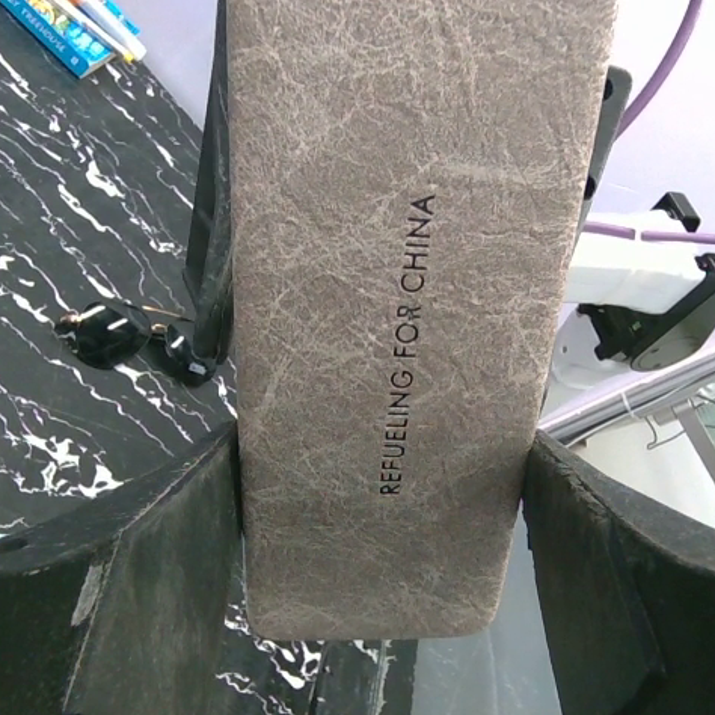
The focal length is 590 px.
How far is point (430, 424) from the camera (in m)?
0.12
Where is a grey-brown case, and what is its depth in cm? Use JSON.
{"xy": [411, 131], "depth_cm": 9.8}
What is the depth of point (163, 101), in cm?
72.4
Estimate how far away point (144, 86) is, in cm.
70.4
